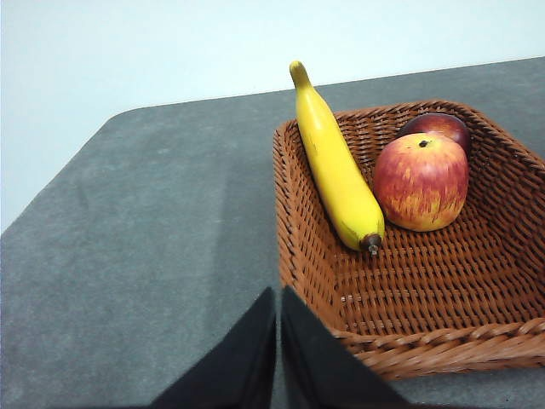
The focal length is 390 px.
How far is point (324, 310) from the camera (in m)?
0.228
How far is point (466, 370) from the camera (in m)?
0.217
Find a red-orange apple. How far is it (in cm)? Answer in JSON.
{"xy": [421, 181], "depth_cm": 27.7}
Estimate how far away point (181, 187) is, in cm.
43.7
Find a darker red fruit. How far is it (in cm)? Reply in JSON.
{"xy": [438, 125], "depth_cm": 32.8}
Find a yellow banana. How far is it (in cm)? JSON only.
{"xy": [336, 166], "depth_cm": 32.2}
